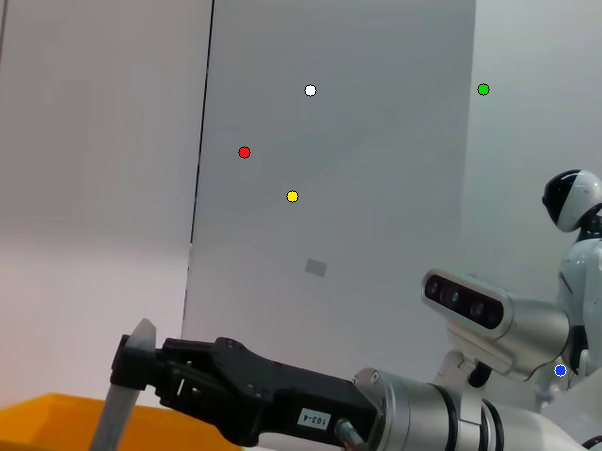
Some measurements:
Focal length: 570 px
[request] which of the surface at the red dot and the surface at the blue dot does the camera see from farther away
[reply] surface at the blue dot
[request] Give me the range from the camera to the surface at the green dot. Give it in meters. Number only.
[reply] 2.497
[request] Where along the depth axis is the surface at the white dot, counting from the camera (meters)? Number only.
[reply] 0.872
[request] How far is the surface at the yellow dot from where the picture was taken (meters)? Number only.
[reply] 0.869
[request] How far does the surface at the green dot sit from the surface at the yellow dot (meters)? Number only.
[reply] 1.906
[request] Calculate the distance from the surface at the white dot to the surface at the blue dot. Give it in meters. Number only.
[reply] 1.758
